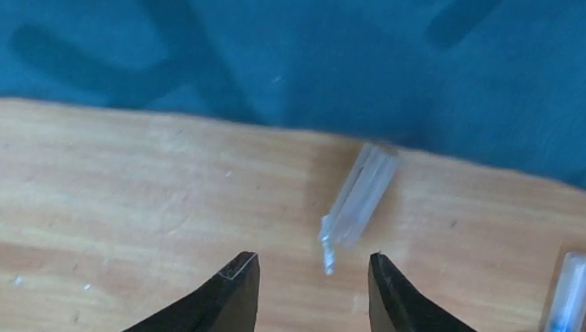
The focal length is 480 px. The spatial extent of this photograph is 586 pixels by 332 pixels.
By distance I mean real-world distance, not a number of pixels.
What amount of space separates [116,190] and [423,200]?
0.395 ft

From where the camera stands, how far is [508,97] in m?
0.125

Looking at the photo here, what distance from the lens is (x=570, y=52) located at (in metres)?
0.121

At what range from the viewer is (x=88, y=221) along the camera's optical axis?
200 millimetres

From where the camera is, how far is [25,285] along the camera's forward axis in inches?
8.33

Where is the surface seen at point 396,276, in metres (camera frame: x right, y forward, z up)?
(0.026, 0.118, -0.028)

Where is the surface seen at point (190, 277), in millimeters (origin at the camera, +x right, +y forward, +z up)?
(-42, 203, -47)

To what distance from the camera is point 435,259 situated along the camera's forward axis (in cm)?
19.1

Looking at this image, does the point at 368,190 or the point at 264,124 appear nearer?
the point at 264,124

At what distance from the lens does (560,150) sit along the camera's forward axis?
0.129 m

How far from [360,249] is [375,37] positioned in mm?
95

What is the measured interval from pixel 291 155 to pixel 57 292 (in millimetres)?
118

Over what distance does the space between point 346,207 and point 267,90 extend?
75 mm

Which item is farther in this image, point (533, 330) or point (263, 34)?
point (533, 330)

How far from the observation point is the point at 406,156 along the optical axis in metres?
0.181

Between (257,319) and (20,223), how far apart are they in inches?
4.08

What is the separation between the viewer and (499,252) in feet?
0.617

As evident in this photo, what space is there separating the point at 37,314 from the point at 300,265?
11.8 cm

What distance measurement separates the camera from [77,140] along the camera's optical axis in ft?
0.628

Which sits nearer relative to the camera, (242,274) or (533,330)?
(242,274)

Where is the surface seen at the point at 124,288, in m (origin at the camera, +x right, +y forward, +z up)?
(-0.071, 0.208, -0.052)
